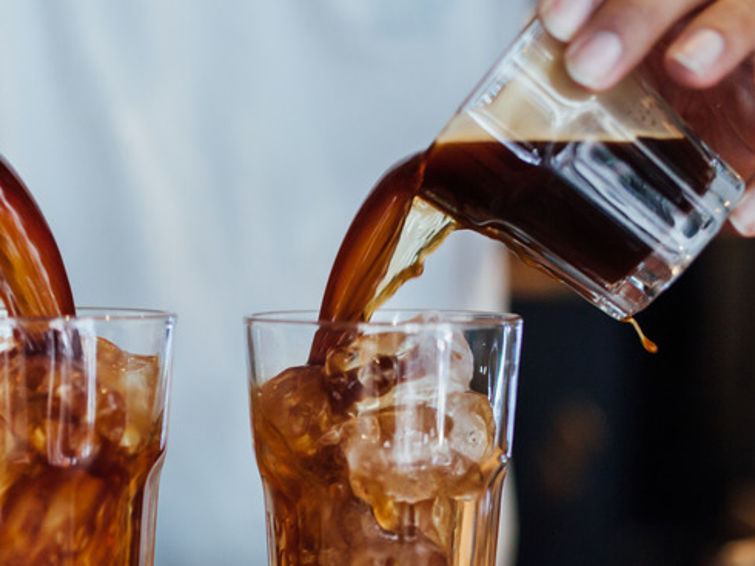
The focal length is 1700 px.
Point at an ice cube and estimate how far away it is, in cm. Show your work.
Position in the image: (415, 457)
Edge pixels: (352, 483), (492, 423)
Size in pixels = √((492 − 352)² + (483 − 423)²) = 152 px
True size ≈ 4.4 cm
Distance = focal length × true size / size in pixels = 1700 × 4.4 / 152 = 49.2 cm
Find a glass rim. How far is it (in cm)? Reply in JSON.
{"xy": [42, 318], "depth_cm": 48.6}
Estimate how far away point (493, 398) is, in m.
0.499
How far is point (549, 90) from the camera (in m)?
0.498
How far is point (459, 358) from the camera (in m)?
0.488
